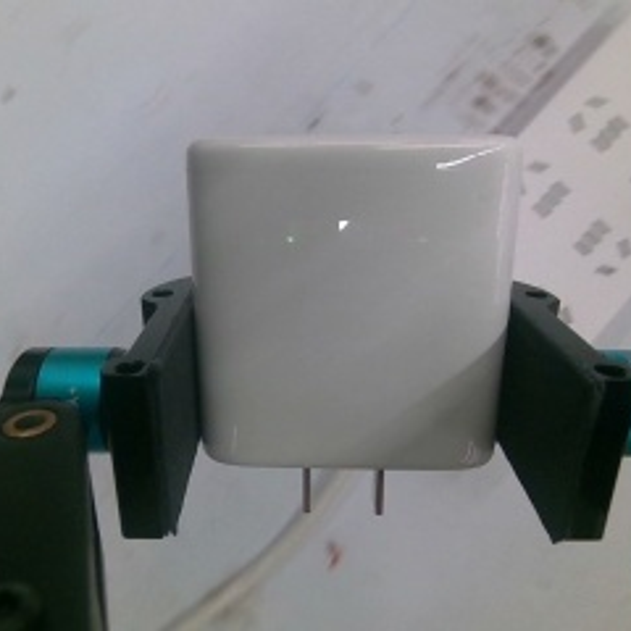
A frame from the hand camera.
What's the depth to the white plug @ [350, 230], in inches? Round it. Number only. 3
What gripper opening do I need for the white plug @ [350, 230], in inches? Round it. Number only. 2
